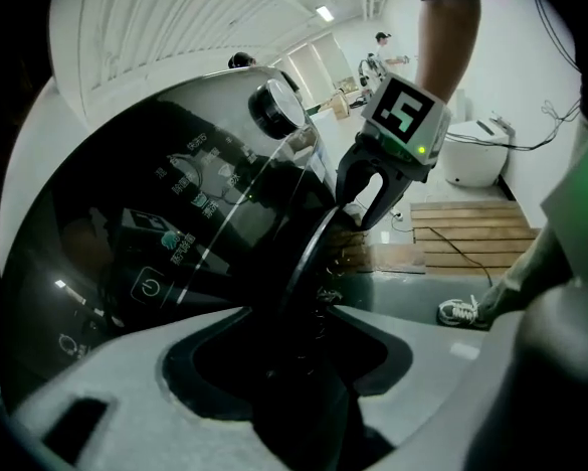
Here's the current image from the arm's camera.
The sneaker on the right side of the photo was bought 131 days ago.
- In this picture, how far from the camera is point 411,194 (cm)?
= 124.7
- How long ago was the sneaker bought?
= The sneaker was bought 131 days ago.
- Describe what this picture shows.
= A wide-angle view shows a glossy black appliance panel with a knob and printed symbols, a gripper with a square marker near its edge, and a white-walled room with a person in the background.
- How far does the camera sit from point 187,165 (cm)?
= 7.4
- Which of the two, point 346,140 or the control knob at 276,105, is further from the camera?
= point 346,140
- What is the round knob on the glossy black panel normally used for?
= It is normally turned to choose a setting on the appliance.
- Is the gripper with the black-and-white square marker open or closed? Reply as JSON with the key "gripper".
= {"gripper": "open"}
